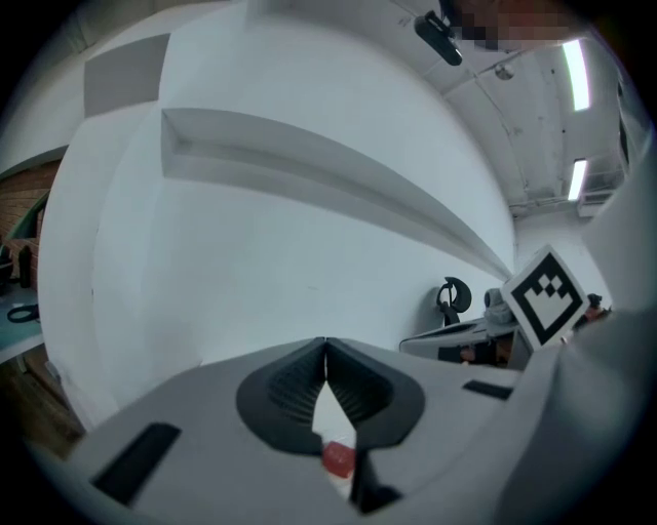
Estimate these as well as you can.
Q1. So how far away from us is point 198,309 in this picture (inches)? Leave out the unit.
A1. 14.6

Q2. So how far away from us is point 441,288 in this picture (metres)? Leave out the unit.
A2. 0.714

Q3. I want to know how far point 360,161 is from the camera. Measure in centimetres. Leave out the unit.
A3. 45.7

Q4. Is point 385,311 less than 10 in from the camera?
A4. Nope

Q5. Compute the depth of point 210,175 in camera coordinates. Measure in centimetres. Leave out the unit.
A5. 38.2

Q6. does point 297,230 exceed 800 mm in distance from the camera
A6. Nope

